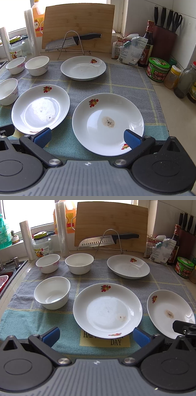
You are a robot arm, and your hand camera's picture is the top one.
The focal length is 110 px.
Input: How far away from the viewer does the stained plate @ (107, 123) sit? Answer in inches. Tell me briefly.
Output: From the viewpoint of this photo, the stained plate @ (107, 123) is 11.6 inches away.
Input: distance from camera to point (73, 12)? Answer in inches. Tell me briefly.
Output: The distance between the lens and point (73, 12) is 16.4 inches.
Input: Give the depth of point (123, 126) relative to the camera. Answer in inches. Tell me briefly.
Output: From where the picture was taken, point (123, 126) is about 11.5 inches away.
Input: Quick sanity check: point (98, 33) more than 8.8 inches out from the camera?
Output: Yep
